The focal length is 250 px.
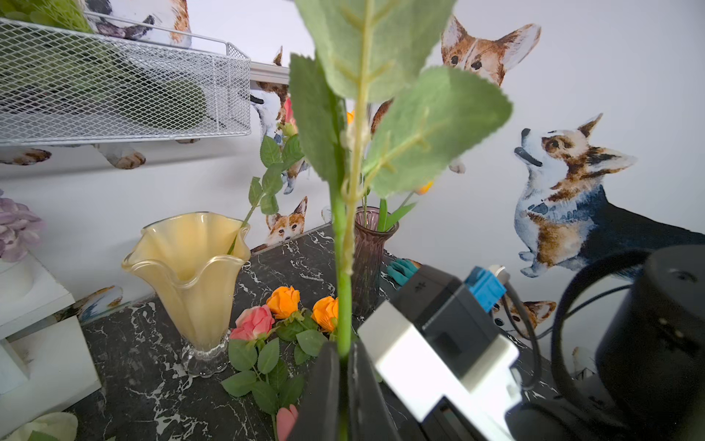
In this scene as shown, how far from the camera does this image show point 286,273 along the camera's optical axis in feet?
2.031

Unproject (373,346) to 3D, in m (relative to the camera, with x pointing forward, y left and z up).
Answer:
(0.133, -0.015, -0.066)

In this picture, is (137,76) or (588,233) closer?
(137,76)

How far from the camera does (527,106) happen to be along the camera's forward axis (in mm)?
533

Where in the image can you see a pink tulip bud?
(286, 419)

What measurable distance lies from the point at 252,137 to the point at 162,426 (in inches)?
19.16

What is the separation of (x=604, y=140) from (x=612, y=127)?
22 mm

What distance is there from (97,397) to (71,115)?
1.190 ft

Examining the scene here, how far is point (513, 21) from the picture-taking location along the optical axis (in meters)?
0.519

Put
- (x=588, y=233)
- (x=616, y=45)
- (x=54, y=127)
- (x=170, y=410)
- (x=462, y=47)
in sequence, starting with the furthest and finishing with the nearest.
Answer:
(x=462, y=47), (x=588, y=233), (x=616, y=45), (x=170, y=410), (x=54, y=127)

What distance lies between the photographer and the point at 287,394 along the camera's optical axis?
14.84 inches

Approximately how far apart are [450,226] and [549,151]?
279 mm

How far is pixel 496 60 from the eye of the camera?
1.817 ft

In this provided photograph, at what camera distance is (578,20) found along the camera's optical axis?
45.4 cm

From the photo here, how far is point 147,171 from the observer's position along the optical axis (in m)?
0.440

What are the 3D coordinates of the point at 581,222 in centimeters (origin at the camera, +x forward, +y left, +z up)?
(51.4, -49.6, -1.4)

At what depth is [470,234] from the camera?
68.0 centimetres

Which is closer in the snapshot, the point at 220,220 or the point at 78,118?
the point at 78,118
